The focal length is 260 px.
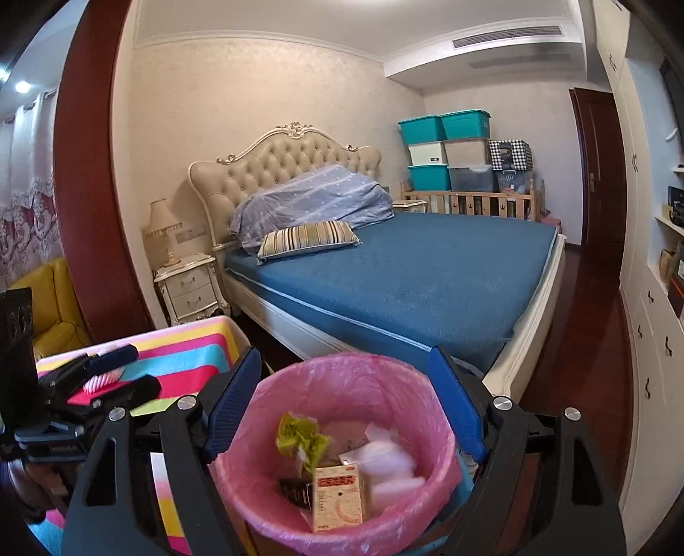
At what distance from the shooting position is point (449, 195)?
2797 mm

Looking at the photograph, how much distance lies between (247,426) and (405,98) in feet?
13.186

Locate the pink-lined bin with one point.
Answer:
(266, 483)

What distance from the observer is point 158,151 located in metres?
1.464

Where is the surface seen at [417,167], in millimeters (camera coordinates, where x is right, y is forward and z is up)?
(907, 2989, 1452)

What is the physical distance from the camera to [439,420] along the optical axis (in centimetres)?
21.8

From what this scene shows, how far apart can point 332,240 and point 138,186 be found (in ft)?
5.121

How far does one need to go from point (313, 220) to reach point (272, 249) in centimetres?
50.7

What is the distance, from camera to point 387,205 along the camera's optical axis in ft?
7.095

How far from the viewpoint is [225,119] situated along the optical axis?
5.711 feet

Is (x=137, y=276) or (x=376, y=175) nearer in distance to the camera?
(x=137, y=276)

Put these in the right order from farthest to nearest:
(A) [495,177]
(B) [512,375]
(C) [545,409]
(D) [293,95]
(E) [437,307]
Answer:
(A) [495,177]
(D) [293,95]
(C) [545,409]
(E) [437,307]
(B) [512,375]

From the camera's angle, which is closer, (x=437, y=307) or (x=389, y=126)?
(x=437, y=307)

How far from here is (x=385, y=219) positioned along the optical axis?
2111 mm

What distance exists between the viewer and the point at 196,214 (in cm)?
178.6

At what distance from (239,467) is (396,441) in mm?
209

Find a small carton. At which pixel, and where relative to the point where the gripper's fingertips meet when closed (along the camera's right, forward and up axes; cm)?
(338, 498), offset (-0.7, 8.2, -19.0)

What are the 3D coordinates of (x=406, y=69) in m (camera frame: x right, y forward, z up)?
(0.791, 2.461, 2.706)

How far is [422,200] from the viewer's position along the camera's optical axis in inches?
122.84
